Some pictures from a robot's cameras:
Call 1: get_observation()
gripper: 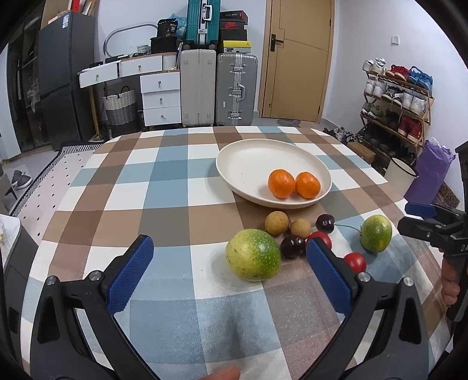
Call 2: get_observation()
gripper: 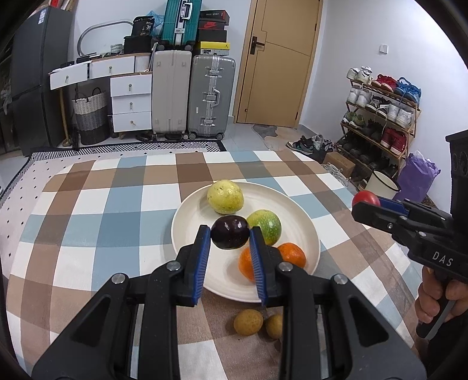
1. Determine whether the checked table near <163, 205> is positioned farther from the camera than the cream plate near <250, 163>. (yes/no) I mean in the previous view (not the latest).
no
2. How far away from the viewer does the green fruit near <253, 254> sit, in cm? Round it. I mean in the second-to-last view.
Maybe 16 centimeters.
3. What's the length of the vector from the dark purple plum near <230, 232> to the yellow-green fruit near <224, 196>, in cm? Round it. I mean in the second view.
I get 15 centimeters.
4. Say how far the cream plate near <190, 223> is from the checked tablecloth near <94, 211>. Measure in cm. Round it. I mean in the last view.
My estimate is 19 centimeters.
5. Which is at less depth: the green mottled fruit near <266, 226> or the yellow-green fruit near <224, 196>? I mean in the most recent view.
The green mottled fruit is the nearer one.
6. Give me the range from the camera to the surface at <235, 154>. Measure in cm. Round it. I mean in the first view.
Somewhere near 40 centimeters.
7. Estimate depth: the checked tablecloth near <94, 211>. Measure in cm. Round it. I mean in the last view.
It's 26 centimeters away.
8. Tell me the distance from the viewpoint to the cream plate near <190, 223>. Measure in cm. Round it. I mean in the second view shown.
About 28 centimeters from the camera.
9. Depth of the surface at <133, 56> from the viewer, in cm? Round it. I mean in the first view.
126 centimeters.
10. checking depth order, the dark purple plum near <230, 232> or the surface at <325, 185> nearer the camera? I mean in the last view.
The dark purple plum near <230, 232>, by the look of it.
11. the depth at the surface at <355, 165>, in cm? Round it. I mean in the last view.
Roughly 149 centimeters from the viewpoint.
